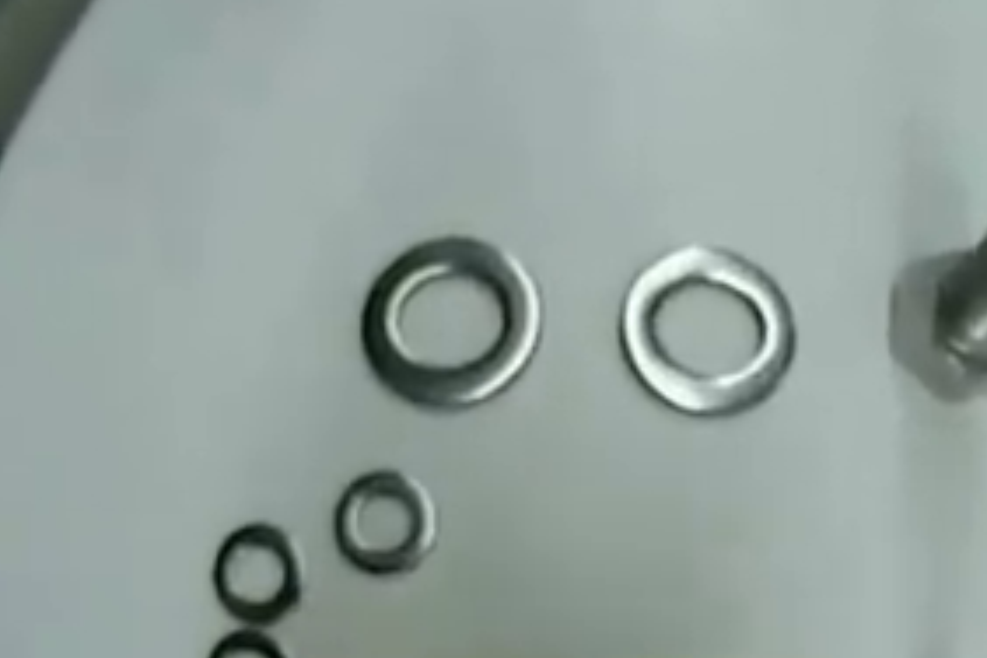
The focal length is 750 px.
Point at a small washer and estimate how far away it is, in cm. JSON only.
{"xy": [379, 488], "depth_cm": 13.6}
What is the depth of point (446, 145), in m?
0.162
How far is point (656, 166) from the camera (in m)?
0.160
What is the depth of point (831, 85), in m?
0.169
